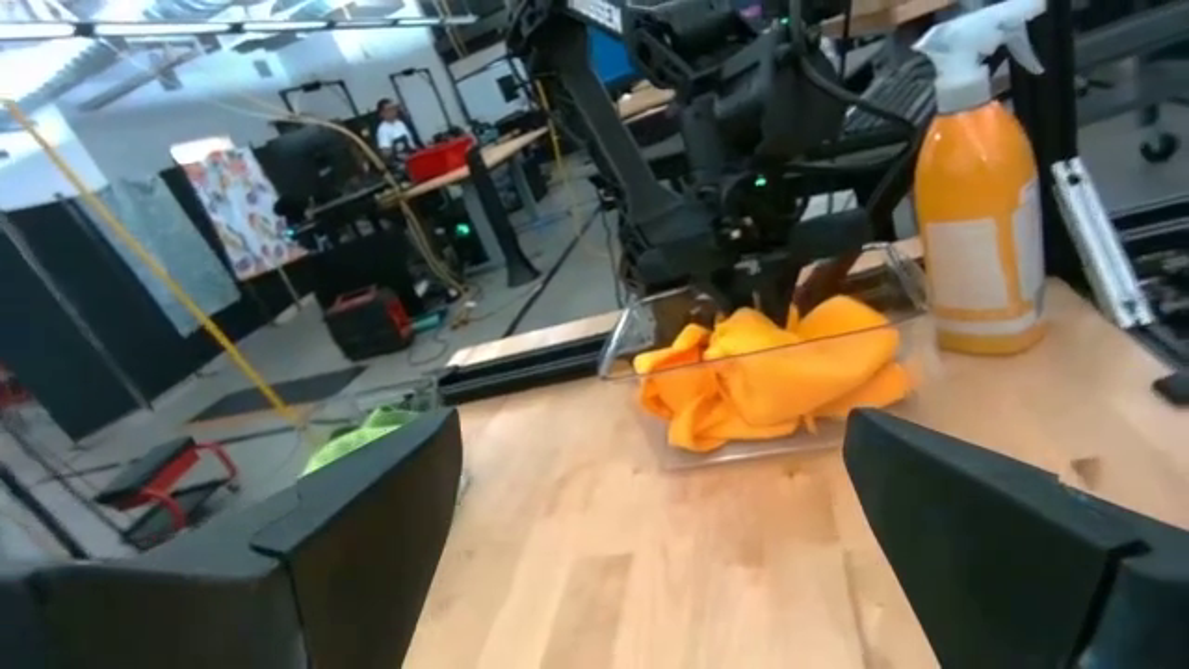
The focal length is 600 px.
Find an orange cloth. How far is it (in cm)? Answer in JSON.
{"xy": [745, 380], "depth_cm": 44.7}
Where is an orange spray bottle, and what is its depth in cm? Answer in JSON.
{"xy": [976, 196], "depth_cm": 43.9}
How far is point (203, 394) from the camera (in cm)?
490.6
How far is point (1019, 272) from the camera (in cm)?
45.5
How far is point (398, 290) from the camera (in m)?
4.60
